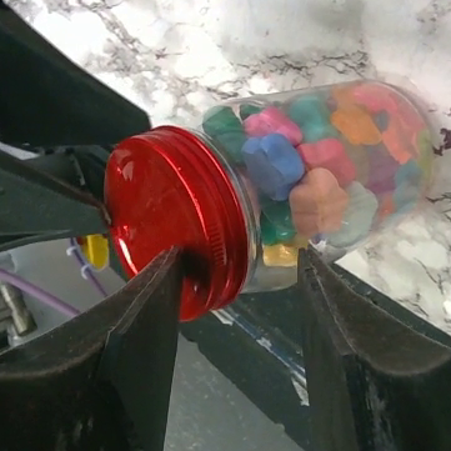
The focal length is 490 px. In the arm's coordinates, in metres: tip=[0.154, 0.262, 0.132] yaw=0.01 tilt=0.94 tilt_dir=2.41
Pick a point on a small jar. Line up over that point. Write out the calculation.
Small jar: at (289, 171)
Spot straight below the gripper: (242, 261)
Offset right in the picture: about -0.002 m
Offset up in the picture: about 0.024 m
Picture right, in the arm's axes = (cos(yaw), sin(yaw)) = (cos(0.01), sin(0.01)) = (1.000, 0.010)
Picture up, in the arm's axes = (-sin(yaw), cos(yaw)) = (-0.010, 1.000)
Move = offset right * picture right + offset up * picture up = -0.002 * (1.000, 0.010) + 0.024 * (-0.010, 1.000) = (-0.002, 0.024) m
Goal = tip + move = (0.154, 0.262) + (-0.002, 0.024) = (0.152, 0.286) m
Distance to move = sqrt((-0.002)^2 + 0.024^2) = 0.024 m
Lined up before the move (within 0.02 m)? 0.024 >= 0.02, so no
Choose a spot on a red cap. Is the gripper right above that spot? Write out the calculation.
Red cap: at (170, 190)
Spot straight below the gripper: (242, 261)
Offset right in the picture: about -0.016 m
Offset up in the picture: about 0.022 m
Picture right, in the arm's axes = (cos(yaw), sin(yaw)) = (cos(0.01), sin(0.01)) = (1.000, 0.010)
Picture up, in the arm's axes = (-sin(yaw), cos(yaw)) = (-0.010, 1.000)
Move = offset right * picture right + offset up * picture up = -0.016 * (1.000, 0.010) + 0.022 * (-0.010, 1.000) = (-0.016, 0.022) m
Goal = tip + move = (0.154, 0.262) + (-0.016, 0.022) = (0.138, 0.284) m
Distance to move = sqrt((-0.016)^2 + 0.022^2) = 0.027 m
Lined up (within 0.02 m)? 0.027 >= 0.02, so no
